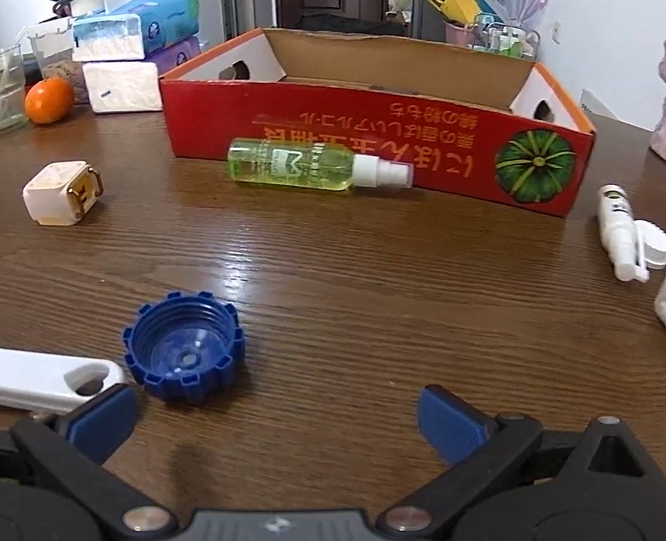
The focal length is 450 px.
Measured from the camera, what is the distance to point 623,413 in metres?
0.178

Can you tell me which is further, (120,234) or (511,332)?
(120,234)

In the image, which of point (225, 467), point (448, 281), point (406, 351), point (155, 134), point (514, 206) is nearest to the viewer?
point (225, 467)

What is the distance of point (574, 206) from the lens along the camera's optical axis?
32.0 cm

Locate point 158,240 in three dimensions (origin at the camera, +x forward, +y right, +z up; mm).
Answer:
(265, -109, 19)

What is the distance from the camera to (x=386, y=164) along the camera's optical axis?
29.7 cm

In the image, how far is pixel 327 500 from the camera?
0.492ft

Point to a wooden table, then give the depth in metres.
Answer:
(338, 271), 0.248 metres

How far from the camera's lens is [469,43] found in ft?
7.041

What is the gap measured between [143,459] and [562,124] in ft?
1.198

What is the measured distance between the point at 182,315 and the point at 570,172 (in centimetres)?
26.8

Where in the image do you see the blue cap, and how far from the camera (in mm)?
(184, 347), 188 mm

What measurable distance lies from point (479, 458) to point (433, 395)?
0.170 feet

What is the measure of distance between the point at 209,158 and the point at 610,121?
541 mm

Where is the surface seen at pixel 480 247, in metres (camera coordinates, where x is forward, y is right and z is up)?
(0.271, 0.093, 0.015)

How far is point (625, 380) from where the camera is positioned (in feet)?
0.633

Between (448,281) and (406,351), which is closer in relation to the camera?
(406,351)

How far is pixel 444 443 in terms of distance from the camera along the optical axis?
11.6 cm

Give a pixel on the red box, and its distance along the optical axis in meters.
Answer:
(374, 139), 0.303 meters

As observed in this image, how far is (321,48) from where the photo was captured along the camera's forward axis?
0.475 m
